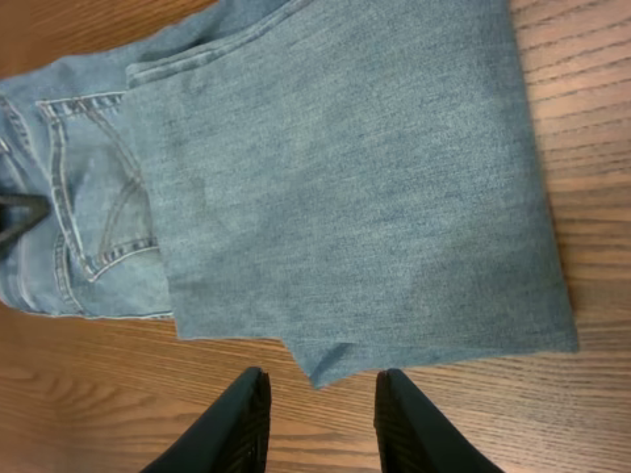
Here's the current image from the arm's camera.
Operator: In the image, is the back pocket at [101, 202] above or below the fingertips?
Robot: Above
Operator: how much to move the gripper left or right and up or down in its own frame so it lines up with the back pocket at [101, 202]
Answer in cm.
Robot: Left 17.1 centimetres / down 4.2 centimetres
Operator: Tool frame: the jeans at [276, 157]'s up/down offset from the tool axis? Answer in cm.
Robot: Up 0.7 centimetres
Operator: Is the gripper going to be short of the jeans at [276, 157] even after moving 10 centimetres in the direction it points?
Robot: Yep
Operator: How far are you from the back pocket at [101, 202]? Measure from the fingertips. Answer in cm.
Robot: 29.3 centimetres
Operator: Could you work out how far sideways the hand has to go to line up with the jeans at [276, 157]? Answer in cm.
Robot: Left 2.8 centimetres
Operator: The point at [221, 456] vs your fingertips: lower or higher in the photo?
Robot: Lower
